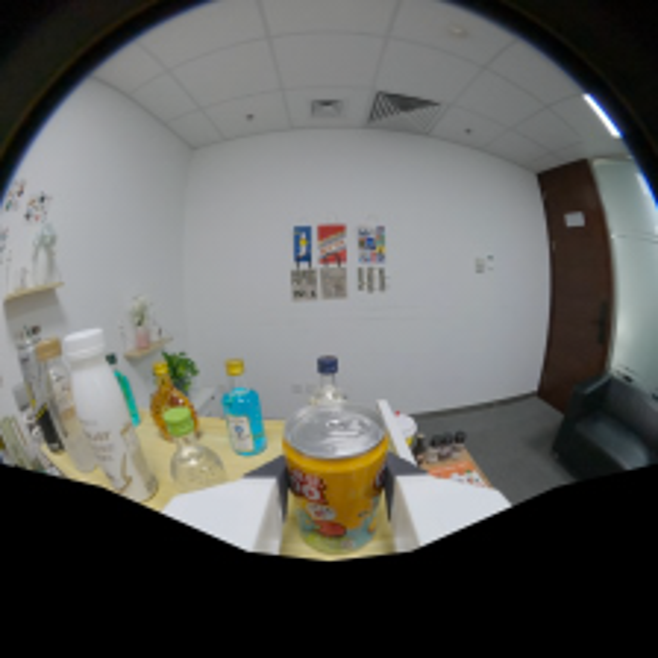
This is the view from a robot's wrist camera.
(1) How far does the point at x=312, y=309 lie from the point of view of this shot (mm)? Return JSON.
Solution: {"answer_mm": 1919}
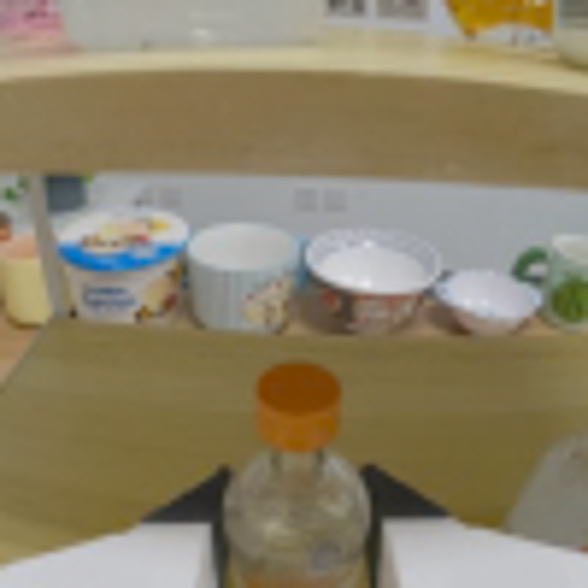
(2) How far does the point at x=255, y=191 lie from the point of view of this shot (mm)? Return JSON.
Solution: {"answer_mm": 1943}
